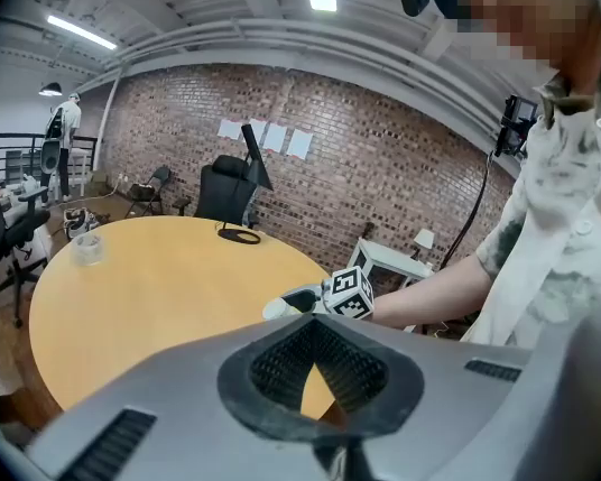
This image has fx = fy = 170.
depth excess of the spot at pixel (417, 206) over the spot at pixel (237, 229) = 0.8 m
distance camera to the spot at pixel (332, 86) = 1.4 m
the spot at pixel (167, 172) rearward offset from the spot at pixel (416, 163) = 0.3 m
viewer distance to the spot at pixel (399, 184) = 1.6 m
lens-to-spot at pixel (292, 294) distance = 0.4 m
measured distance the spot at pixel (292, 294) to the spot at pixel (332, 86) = 2.1 m
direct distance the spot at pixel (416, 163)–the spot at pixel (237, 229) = 1.9 m
